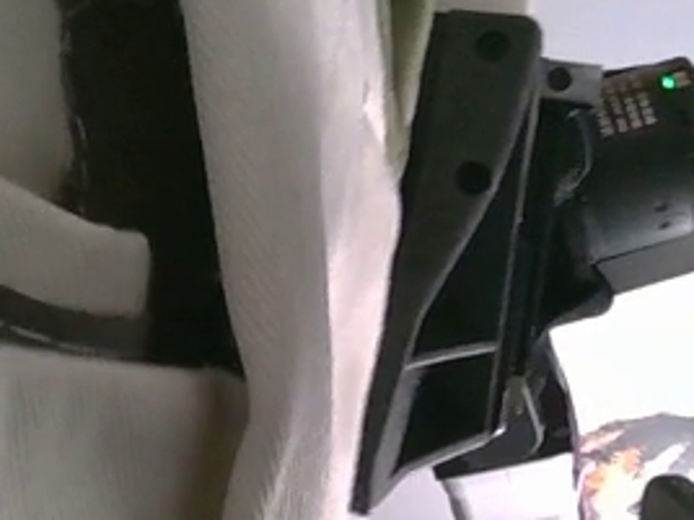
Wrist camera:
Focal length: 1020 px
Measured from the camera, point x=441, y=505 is 86 cm away.
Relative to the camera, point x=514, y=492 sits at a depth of 43 cm.
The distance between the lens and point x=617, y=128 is 31 cm.
